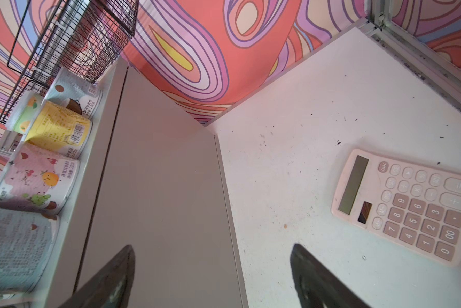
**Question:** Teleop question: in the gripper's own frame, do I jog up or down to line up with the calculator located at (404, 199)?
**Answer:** down

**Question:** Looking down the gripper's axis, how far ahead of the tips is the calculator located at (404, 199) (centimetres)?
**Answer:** 14.2 cm

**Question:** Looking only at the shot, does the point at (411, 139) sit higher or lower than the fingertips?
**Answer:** higher

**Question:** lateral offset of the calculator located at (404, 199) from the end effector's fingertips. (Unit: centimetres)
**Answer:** 29.9 cm to the right

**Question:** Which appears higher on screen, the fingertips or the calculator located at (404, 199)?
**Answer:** the calculator located at (404, 199)

